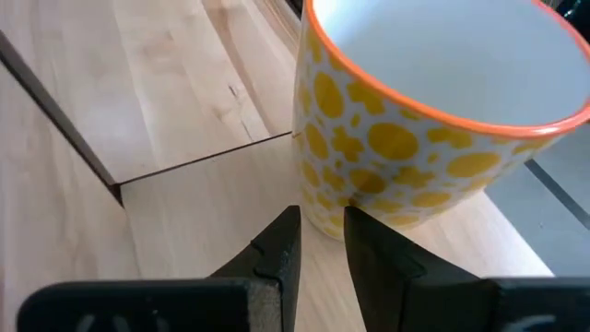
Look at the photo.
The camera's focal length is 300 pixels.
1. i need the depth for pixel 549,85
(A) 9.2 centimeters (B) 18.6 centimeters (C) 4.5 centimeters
A
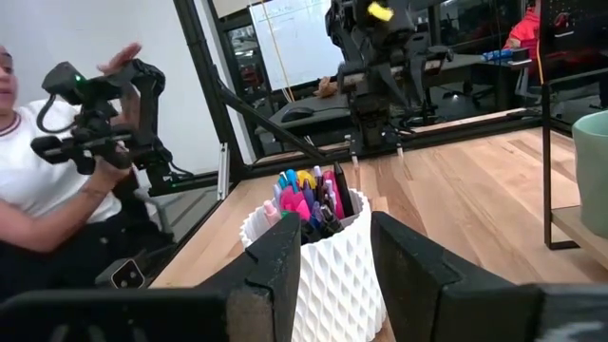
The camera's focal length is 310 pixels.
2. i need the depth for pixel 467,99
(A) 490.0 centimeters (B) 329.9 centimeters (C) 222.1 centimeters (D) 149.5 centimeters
B
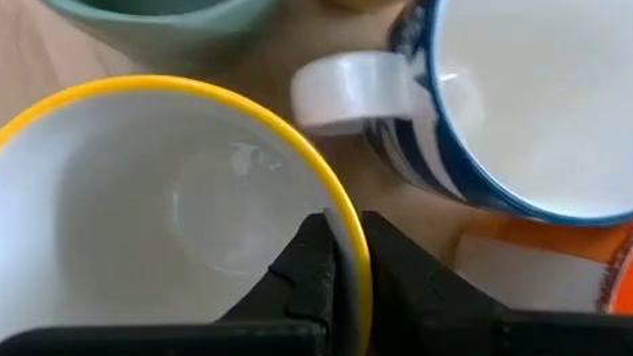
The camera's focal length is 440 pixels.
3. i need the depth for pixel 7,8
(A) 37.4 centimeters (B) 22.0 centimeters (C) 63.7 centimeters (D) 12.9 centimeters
B
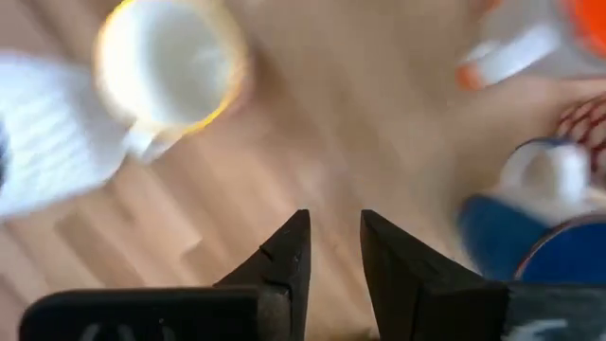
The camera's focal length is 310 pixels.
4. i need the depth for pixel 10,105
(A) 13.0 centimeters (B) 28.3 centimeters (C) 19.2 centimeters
C
